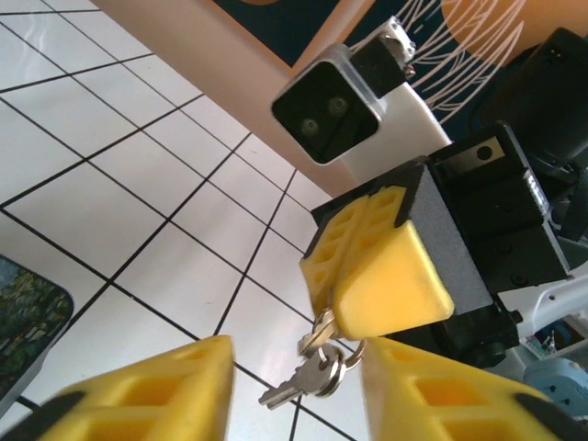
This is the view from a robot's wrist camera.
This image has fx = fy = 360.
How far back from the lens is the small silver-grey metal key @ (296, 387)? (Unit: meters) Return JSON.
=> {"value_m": 0.116}
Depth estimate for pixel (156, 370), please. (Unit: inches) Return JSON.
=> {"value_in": 2.8}
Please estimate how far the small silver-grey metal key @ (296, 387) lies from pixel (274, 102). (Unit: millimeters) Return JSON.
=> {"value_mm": 124}
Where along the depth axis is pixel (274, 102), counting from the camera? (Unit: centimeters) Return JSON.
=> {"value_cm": 17.2}
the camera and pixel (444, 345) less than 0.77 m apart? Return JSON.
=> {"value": true}
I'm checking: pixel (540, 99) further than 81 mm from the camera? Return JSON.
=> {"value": true}
